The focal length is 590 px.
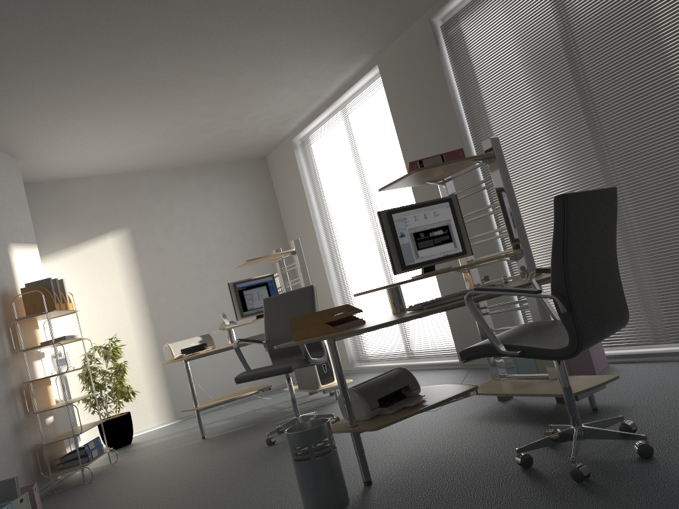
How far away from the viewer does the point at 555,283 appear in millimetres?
2174

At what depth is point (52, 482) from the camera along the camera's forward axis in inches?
180

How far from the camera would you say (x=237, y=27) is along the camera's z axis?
430 cm

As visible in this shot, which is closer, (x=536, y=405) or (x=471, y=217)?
(x=536, y=405)

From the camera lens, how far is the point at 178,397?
6.80 meters

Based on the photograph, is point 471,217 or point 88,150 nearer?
point 471,217

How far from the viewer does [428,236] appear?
340 centimetres

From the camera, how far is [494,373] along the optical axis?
3.73 m

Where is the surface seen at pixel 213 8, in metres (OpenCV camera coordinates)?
(-0.85, -1.66, 3.97)

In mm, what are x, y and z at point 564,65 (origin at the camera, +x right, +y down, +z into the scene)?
(1510, -1266, 3945)

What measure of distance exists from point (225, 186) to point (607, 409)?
18.6ft

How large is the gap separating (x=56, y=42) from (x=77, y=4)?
46 cm

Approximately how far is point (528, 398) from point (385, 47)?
132 inches

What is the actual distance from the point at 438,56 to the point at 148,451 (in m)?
4.28

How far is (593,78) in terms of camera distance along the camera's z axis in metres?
3.79

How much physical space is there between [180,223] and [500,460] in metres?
5.46

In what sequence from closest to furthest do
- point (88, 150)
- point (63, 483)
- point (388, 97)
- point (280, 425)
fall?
point (280, 425), point (63, 483), point (388, 97), point (88, 150)

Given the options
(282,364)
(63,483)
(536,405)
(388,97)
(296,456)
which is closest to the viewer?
(296,456)

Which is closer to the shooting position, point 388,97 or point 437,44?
point 437,44

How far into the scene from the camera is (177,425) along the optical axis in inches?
253

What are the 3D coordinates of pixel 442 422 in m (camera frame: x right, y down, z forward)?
(0.63, 1.02, 3.58)

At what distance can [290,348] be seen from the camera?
4.57 m

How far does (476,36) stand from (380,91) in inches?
51.6
